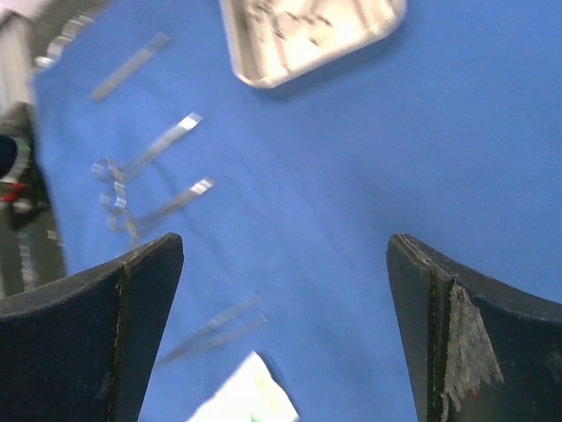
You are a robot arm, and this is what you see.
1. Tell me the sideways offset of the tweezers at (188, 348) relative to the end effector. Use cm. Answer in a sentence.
The arm's lateral step to align the jaws with the tweezers at (188, 348) is 9.9 cm left.
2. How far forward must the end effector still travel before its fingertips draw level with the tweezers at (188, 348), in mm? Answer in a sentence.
The tweezers at (188, 348) lies ahead of the gripper tips, along the gripper axis, by 31 mm.
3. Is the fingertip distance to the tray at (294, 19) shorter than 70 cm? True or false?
true
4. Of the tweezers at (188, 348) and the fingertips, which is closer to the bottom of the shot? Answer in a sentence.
The tweezers at (188, 348) is nearer the bottom of the shot than the fingertips.
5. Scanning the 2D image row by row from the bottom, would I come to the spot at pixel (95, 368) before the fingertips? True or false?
True.
